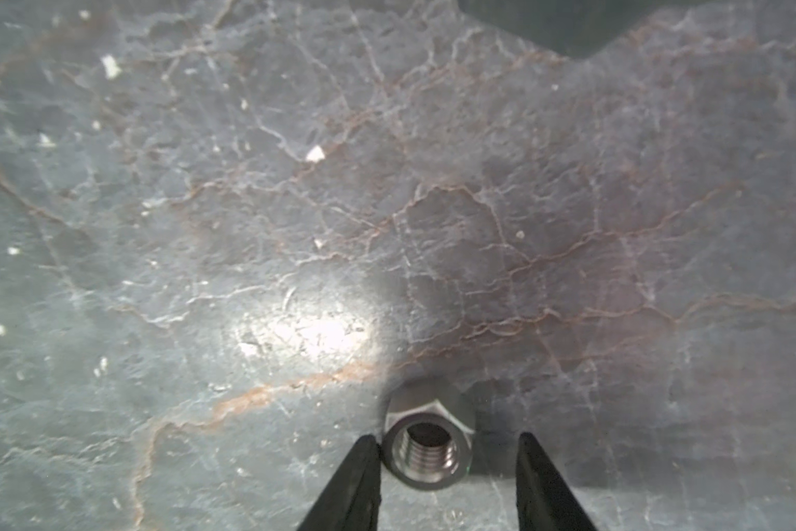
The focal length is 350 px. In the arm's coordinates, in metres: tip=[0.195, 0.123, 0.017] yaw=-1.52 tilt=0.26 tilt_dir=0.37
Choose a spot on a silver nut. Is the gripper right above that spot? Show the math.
Silver nut: pixel (426, 453)
Spot straight below the gripper: (445, 452)
Error right in the image: about -0.005 m
Error up in the image: about -0.004 m
Image right, in the arm's axes = (cos(yaw), sin(yaw)) = (cos(-1.52), sin(-1.52)) = (0.051, -0.999)
Image up, in the arm's axes = (-sin(yaw), cos(yaw)) = (0.999, 0.051)
Move = error right * image right + error up * image up = -0.005 * (0.051, -0.999) + (-0.004) * (0.999, 0.051) = (-0.004, 0.005) m
Target = tip + move = (0.195, 0.123) + (-0.004, 0.005) = (0.191, 0.128) m
Distance to move = sqrt((-0.004)^2 + 0.005^2) = 0.006 m
Lined up (within 0.02 m)? 0.006 < 0.02, so yes
